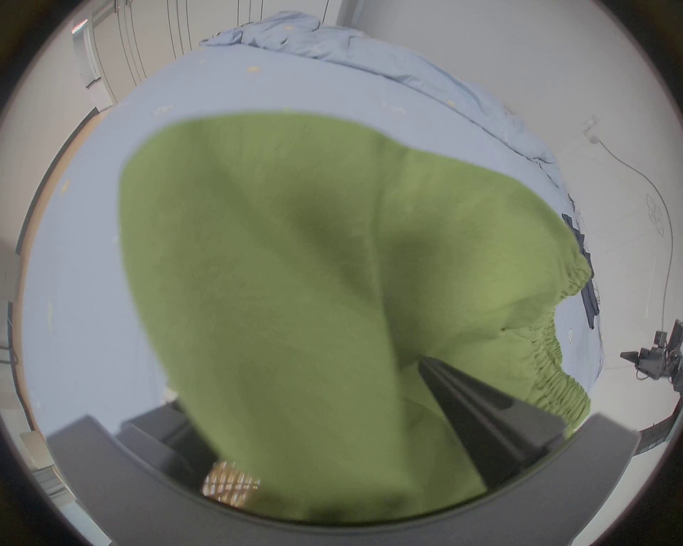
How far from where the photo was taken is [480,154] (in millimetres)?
294

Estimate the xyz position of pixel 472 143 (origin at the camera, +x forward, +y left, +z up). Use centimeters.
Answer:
(30.0, -29.1, 29.0)

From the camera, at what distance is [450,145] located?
262 millimetres

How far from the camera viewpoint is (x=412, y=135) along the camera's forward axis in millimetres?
236

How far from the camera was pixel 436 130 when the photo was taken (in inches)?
10.51

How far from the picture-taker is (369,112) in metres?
0.229

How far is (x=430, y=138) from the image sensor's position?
0.250m

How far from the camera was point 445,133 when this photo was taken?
10.78 inches

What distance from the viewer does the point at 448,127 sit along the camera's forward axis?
28.9 centimetres

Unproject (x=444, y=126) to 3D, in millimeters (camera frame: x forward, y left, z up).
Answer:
(286, -213, 306)

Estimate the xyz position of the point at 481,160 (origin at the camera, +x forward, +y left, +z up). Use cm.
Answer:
(28.6, -29.2, 23.6)

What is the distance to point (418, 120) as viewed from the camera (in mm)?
262
